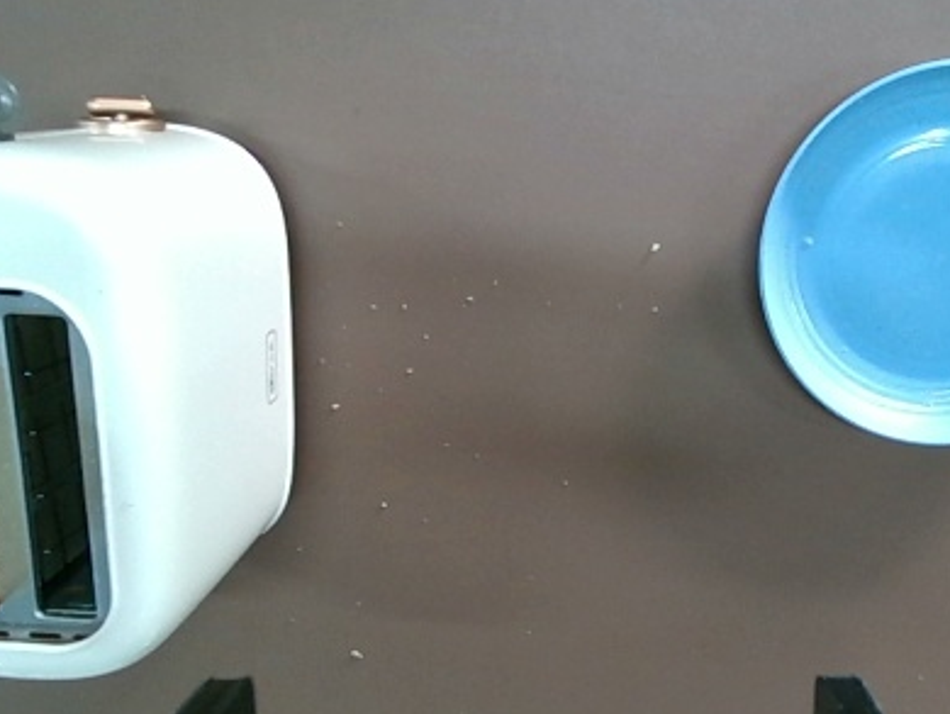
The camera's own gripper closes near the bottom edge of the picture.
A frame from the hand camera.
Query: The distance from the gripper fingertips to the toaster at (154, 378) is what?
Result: It measures 10.4 inches.
